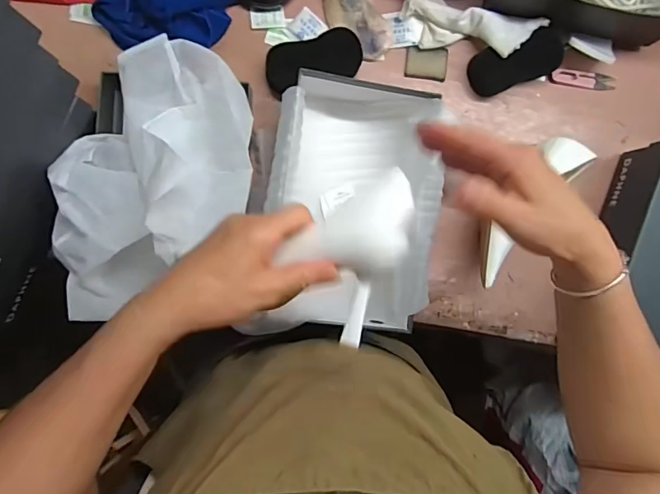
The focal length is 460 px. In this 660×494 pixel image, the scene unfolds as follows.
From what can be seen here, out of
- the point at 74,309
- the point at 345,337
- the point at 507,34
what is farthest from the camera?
the point at 507,34

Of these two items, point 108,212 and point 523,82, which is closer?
point 108,212

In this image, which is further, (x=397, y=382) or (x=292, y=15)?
(x=292, y=15)

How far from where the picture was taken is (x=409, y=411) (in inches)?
13.18

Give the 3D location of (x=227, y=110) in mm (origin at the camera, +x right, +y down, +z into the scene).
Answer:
(-121, -162, 549)

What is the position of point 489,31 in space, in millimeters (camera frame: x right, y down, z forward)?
(217, -292, 604)

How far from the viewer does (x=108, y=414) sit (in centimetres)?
31.6

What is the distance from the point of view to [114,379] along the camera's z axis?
12.26 inches

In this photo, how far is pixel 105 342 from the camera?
0.31 metres

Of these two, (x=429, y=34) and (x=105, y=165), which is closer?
(x=105, y=165)

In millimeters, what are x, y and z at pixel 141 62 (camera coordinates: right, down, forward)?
(-226, -222, 559)

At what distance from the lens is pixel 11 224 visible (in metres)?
0.51

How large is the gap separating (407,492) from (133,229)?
405mm

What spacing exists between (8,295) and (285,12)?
1.33m

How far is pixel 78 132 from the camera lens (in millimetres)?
556

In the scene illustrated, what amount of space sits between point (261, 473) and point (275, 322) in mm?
262

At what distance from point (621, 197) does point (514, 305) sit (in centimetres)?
21.2

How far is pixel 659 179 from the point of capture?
566 mm

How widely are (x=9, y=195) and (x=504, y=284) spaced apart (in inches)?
24.02

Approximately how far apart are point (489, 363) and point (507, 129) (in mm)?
493

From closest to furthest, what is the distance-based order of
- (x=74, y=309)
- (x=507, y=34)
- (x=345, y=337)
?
(x=345, y=337), (x=74, y=309), (x=507, y=34)

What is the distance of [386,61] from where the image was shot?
25.37 inches

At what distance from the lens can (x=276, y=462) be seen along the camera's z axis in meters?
0.28
